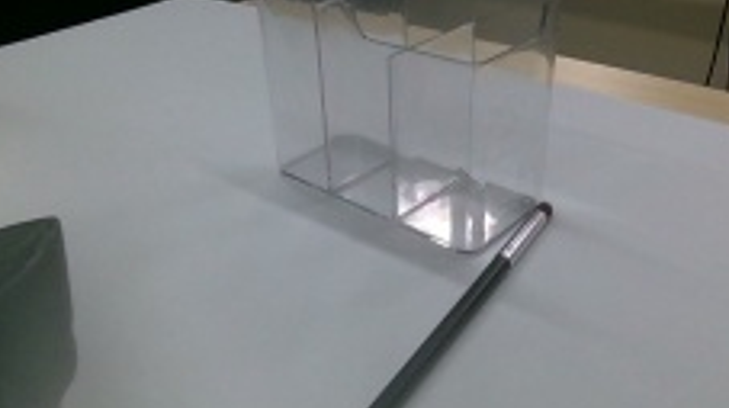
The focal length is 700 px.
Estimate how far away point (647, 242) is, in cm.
29.5
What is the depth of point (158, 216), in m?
0.339
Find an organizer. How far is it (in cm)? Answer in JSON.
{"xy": [409, 101], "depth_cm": 27.8}
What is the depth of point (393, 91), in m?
0.282
